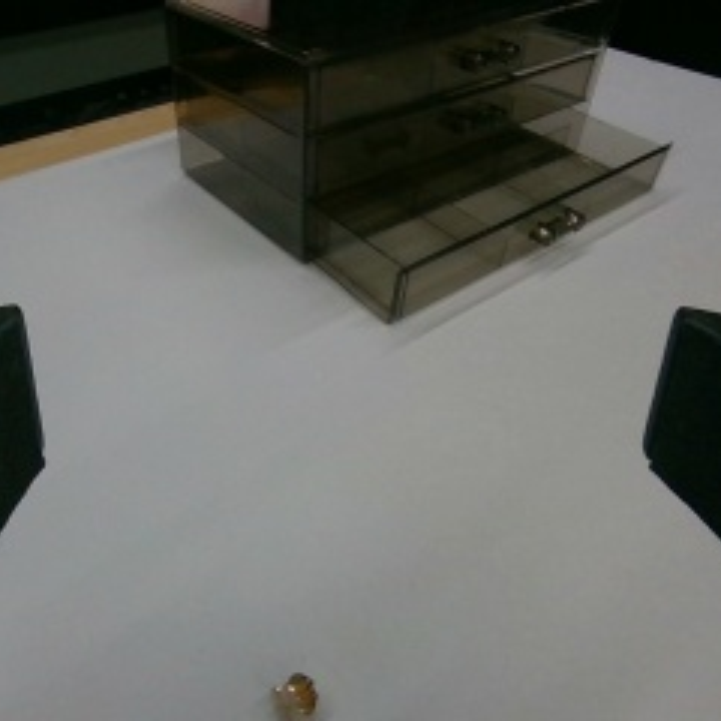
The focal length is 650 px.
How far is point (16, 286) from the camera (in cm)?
33.8
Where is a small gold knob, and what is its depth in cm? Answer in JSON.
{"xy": [295, 692], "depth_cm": 18.0}
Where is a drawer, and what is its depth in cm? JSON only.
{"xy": [322, 85], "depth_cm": 29.4}
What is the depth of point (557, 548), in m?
0.225
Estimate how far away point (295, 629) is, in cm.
20.4
